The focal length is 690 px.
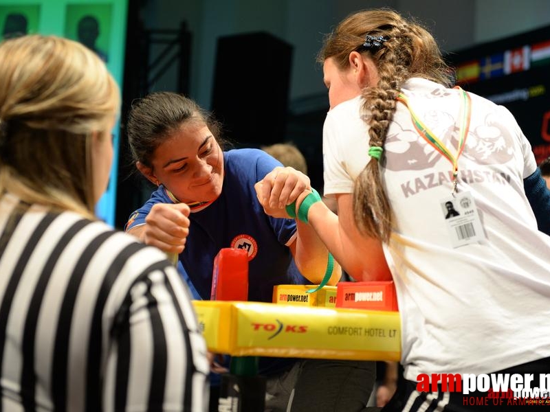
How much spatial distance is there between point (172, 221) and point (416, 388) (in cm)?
62

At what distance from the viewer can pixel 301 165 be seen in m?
3.53

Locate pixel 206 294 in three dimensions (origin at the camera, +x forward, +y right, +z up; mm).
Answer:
(2168, -215, -280)

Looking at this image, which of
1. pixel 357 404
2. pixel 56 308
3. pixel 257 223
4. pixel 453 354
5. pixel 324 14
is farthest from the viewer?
pixel 324 14

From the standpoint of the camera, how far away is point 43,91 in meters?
1.02

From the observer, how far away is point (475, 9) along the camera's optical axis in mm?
5498

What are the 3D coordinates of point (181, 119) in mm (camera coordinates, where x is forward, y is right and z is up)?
(2130, -290, 266)

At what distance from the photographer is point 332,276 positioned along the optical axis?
2.07 meters

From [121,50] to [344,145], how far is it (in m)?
3.72

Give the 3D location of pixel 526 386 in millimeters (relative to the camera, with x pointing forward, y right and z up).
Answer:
(1256, 457, -328)

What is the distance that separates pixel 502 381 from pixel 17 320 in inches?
33.2

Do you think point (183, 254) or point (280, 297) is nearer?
point (280, 297)

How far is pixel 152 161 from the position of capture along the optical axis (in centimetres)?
217

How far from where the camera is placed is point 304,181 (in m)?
1.68

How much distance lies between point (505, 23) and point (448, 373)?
4652 millimetres

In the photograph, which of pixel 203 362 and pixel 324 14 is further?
pixel 324 14

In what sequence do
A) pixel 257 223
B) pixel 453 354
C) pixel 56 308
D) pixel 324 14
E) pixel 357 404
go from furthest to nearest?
pixel 324 14 → pixel 257 223 → pixel 357 404 → pixel 453 354 → pixel 56 308

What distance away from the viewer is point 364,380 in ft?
6.12

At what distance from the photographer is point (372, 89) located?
1.51 metres

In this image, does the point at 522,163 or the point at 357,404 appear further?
the point at 357,404

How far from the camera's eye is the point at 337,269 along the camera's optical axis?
6.87 ft

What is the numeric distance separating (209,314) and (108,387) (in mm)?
316

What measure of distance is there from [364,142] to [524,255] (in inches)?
15.3
